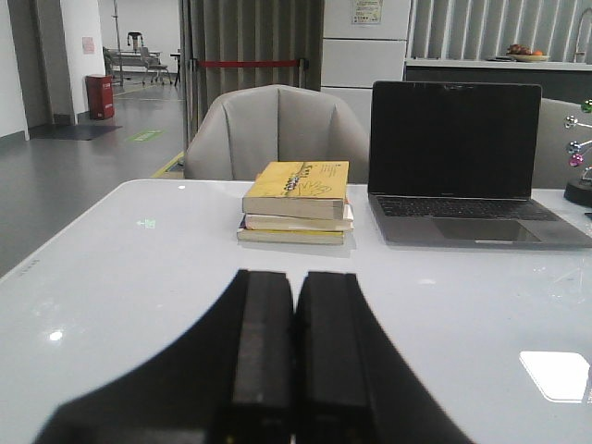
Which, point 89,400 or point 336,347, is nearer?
point 89,400

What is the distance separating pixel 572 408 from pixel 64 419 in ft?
1.37

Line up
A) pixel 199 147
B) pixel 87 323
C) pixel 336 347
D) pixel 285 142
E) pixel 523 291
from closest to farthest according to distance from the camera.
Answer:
pixel 336 347
pixel 87 323
pixel 523 291
pixel 199 147
pixel 285 142

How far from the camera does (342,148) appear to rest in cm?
112.2

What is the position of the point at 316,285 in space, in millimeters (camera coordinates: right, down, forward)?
(5, 19, 104)

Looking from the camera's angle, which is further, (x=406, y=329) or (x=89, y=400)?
(x=406, y=329)

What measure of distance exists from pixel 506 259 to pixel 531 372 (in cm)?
23.8

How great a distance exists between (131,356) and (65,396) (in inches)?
2.40

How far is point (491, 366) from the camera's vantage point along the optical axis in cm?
40.8

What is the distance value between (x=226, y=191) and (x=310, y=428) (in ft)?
2.67

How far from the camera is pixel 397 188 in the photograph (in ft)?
2.75

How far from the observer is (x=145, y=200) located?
31.99 inches

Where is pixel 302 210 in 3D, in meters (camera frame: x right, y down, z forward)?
(0.007, 0.013, 0.637)

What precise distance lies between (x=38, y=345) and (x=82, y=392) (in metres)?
0.09

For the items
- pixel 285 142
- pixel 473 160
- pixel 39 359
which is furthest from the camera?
pixel 285 142

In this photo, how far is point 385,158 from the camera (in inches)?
32.64

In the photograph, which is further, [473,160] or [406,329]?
[473,160]

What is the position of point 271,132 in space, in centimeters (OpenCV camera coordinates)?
(-6.7, -18.3, 120.4)

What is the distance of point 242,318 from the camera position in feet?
0.30

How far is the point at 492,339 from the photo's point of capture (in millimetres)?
446

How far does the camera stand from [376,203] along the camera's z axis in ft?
2.58

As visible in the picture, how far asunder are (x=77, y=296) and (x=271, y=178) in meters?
0.33

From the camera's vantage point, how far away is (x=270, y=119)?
120.1cm
